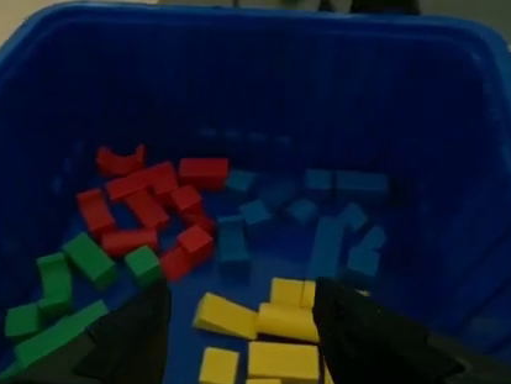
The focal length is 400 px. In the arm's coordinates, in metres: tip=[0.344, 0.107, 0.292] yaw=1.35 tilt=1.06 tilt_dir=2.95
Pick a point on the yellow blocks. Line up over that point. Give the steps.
Yellow blocks: pixel (261, 371)
Where the gripper would land: below the picture
Error right in the picture ≈ 0.019 m
Error up in the picture ≈ 0.074 m
Picture right, in the arm's axes = (cos(yaw), sin(yaw)) = (cos(1.35), sin(1.35)) = (0.219, 0.976)
Picture up, in the arm's axes = (-sin(yaw), cos(yaw)) = (-0.976, 0.219)
Move = error right · picture right + error up · picture up = 0.019 · (0.219, 0.976) + 0.074 · (-0.976, 0.219) = (-0.068, 0.035) m
Goal = tip + move = (0.344, 0.107) + (-0.068, 0.035) = (0.276, 0.142) m
Length of the move = √((-0.068)² + 0.035²) = 0.076 m
Already lined up (within 0.02 m)? 0.076 ≥ 0.02, so no
